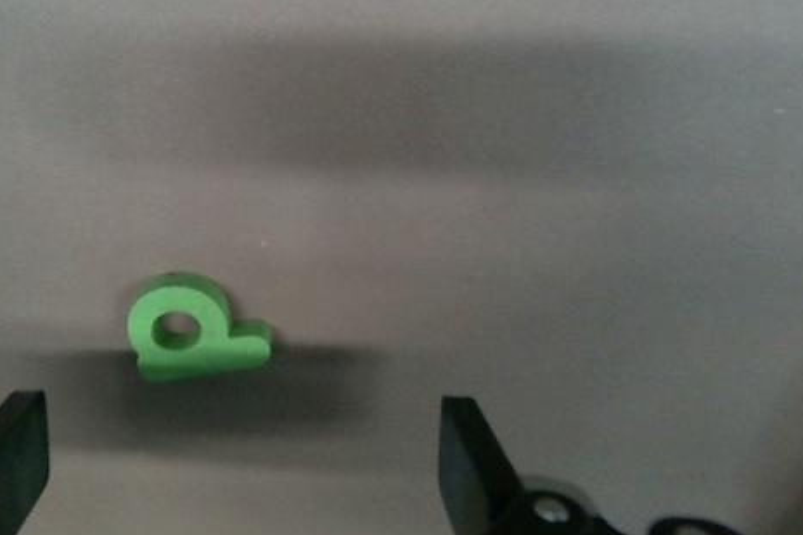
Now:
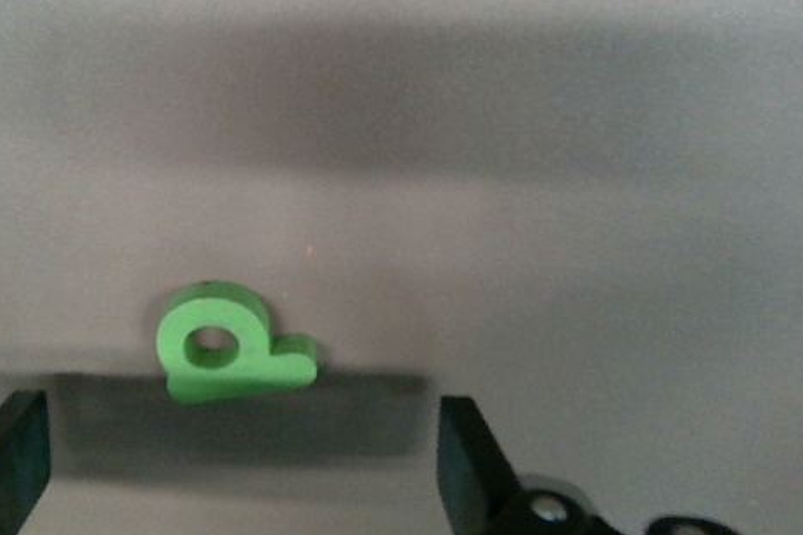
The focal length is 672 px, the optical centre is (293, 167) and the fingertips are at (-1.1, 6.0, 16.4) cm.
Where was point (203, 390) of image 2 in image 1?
[170, 369]
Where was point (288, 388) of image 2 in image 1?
[246, 367]
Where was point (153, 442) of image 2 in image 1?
[126, 416]
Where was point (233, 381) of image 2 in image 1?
[196, 360]
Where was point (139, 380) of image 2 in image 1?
[112, 359]
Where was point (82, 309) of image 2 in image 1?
[62, 296]
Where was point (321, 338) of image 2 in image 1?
[276, 322]
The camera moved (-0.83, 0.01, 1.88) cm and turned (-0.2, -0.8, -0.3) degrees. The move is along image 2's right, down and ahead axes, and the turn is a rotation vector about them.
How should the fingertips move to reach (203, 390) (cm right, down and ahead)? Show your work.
Match in image 1: (170, 369)
Lens distortion: small
Corrected for the turn = (170, 369) rotated by (0.2, 0.8, 0.3) degrees = (179, 365)
Shift in y = 365 - 390 = -25 px
Pixels from centre = 365 - 167 = 198 px
Depth = (focal length * move down - pixels from centre * move ahead) / shift = (672 * 0.01 - 198 * 1.88) / (-25) = (6.72 - 372.24) / (-25) = -365.52 / (-25) = 14.6 cm
Right of the camera = (x - centre x) * depth / focal length = (203 - 293) * 14.6 / 672 = -2.0 cm
Down from the camera = (y - centre y) * depth / focal length = (390 - 167) * 14.6 / 672 = 4.8 cm
Offset = (right, down, depth) - fingertips = (-2.0, 4.8, 14.6) - (-1.1, 6.0, 16.4) = (-0.9, -1.2, -1.8) cm
Is that point where the fingertips would close? maybe
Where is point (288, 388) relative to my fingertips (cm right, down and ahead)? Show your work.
Match in image 1: (246, 367)
Lens distortion: small
Corrected for the turn = (246, 367) rotated by (0.2, 0.8, 0.3) degrees = (254, 364)
Shift in x = 254 - 288 = -34 px
Pixels from centre = 254 - 293 = -39 px
Depth = (focal length * move right - pixels from centre * move ahead) / shift = (672 * (-0.83) - (-39) * 1.88) / (-34) = (-557.76 - (-73.32)) / (-34) = -484.44 / (-34) = 14.2 cm
Right of the camera = (x - centre x) * depth / focal length = (288 - 293) * 14.2 / 672 = -0.1 cm
Down from the camera = (y - centre y) * depth / focal length = (388 - 167) * 14.2 / 672 = 4.7 cm
Offset = (right, down, depth) - fingertips = (-0.1, 4.7, 14.2) - (-1.1, 6.0, 16.4) = (1.0, -1.3, -2.2) cm
Is that point where the fingertips would close? maybe
